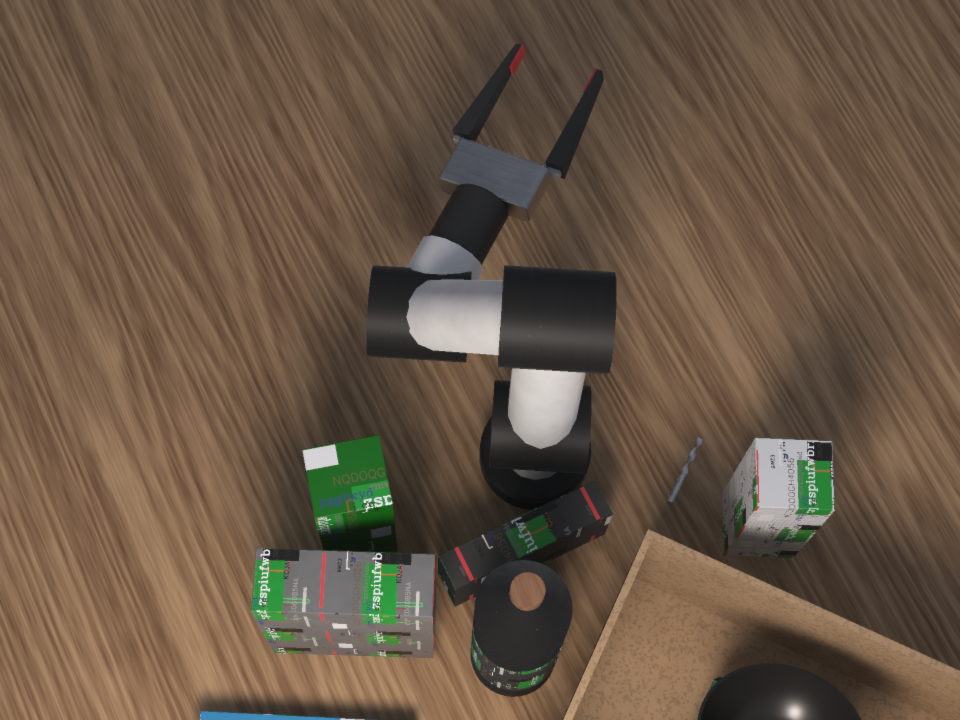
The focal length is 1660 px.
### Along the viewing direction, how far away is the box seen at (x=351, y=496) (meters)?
1.53

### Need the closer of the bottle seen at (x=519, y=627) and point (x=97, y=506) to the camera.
bottle seen at (x=519, y=627)

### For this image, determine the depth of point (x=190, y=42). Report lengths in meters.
1.94

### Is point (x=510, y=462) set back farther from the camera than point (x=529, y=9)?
no

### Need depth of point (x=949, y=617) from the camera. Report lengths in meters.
1.73

